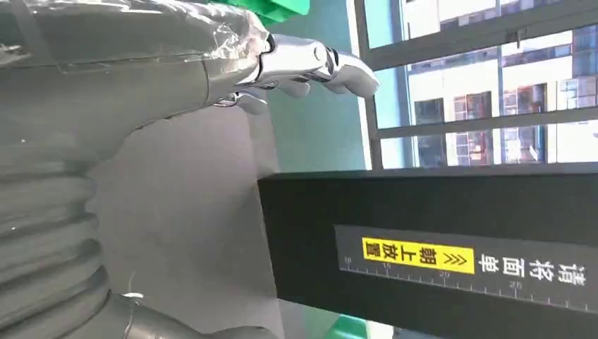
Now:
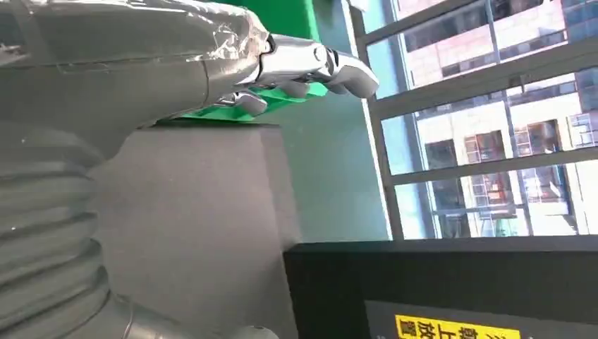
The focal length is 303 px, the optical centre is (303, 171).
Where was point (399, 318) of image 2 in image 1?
[365, 240]
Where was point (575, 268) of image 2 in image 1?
[529, 191]
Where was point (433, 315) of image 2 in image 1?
[396, 237]
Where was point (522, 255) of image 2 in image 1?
[484, 179]
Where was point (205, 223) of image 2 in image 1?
[177, 140]
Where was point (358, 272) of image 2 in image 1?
[329, 198]
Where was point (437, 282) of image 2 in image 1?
[403, 206]
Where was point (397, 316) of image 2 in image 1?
[363, 239]
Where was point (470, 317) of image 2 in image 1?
[430, 238]
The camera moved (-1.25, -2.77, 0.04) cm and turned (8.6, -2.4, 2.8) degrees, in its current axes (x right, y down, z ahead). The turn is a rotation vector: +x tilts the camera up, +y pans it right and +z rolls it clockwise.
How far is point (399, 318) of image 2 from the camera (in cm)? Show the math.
Same point in image 1: (365, 240)
Lens distortion: small
Without the rotation = (365, 240) rotated by (-8.6, 2.4, -2.8) degrees = (386, 287)
Disparity in y = 287 − 318 = -31 px
Pixels from centre = 287 − 171 = 116 px
Depth = (focal length × move down − pixels from centre × move ahead) ÷ disparity = (303 × (-2.77) − 116 × 0.04) ÷ (-31) = (-839.31 − 4.64) ÷ (-31) = -843.95 ÷ (-31) = 27.2 cm
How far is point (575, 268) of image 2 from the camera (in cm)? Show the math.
Same point in image 1: (529, 191)
Lens distortion: small
Without the rotation = (529, 191) rotated by (-8.6, 2.4, -2.8) degrees = (556, 227)
Disparity in y = 227 − 268 = -41 px
Pixels from centre = 227 − 171 = 56 px
Depth = (focal length × move down − pixels from centre × move ahead) ÷ disparity = (303 × (-2.77) − 56 × 0.04) ÷ (-41) = (-839.31 − 2.24) ÷ (-41) = -841.55 ÷ (-41) = 20.5 cm
